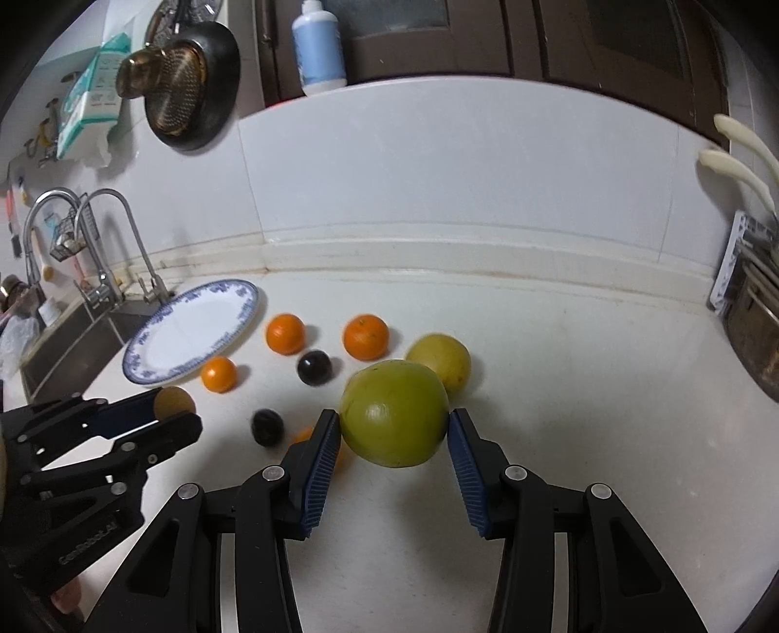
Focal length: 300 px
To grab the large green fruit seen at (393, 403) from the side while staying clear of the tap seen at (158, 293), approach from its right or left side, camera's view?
right

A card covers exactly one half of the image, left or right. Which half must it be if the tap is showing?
right

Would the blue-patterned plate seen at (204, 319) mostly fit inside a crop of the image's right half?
no

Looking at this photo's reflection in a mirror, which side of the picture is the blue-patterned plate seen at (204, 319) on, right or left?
right

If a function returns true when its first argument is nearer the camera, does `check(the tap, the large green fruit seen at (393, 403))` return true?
no

